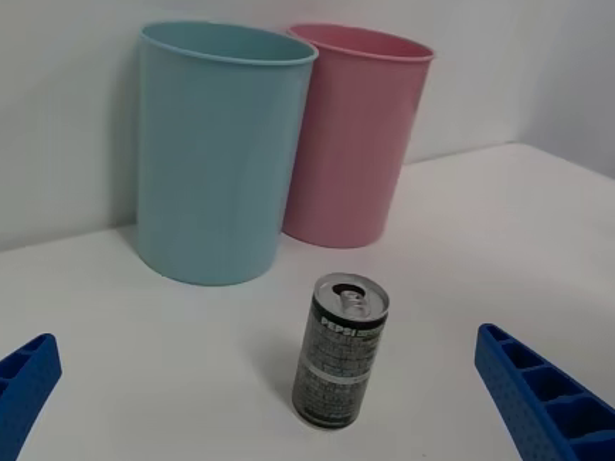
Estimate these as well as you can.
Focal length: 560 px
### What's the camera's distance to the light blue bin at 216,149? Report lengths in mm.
It's 484mm away.

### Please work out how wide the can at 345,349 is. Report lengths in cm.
5.2cm or so.

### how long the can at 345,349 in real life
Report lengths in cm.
It comes to about 11.2cm.

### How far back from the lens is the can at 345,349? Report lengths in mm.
The can at 345,349 sits about 371mm away.

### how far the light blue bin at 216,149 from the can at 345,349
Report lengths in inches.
Just about 8.1in.

